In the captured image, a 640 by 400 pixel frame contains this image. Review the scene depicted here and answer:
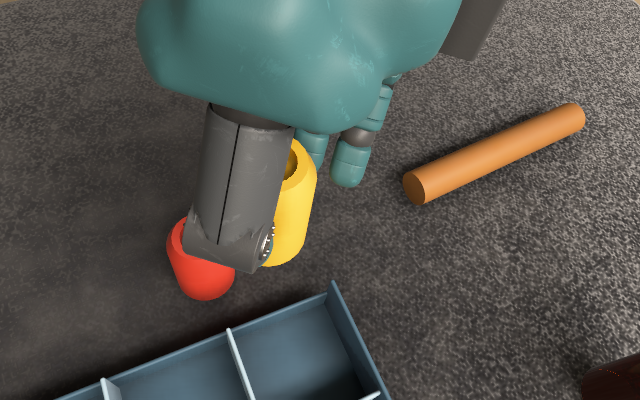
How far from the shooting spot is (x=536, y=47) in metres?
0.712

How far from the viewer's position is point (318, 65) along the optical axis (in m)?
0.145

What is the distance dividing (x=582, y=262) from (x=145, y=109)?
535 millimetres

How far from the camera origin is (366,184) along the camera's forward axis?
54.7 centimetres

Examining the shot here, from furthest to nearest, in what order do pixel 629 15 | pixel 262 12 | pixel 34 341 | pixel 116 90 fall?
pixel 629 15, pixel 116 90, pixel 34 341, pixel 262 12

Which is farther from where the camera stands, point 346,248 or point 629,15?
point 629,15

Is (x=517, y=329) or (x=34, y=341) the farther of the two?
(x=517, y=329)

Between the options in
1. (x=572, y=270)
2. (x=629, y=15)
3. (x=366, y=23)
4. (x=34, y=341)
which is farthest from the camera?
(x=629, y=15)

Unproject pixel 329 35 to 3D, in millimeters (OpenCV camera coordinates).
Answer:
(3, -50, 144)

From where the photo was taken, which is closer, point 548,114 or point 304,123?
point 304,123

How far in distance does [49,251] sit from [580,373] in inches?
21.07

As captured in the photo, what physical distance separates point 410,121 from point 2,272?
47.7cm

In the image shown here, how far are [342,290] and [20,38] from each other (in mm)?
510

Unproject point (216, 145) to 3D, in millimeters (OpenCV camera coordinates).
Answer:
(-39, -20, 177)

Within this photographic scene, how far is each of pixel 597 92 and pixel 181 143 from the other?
58.2 cm

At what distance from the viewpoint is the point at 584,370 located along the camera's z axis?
46.7 centimetres

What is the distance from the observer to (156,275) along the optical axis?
1.514ft

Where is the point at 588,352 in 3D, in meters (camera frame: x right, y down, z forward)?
(0.272, 0.154, 0.477)

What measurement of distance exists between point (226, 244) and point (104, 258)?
1.062ft

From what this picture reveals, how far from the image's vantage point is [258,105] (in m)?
0.157

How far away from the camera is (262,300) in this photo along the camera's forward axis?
46.2 centimetres

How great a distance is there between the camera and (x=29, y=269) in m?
0.449

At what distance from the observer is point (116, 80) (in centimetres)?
57.8
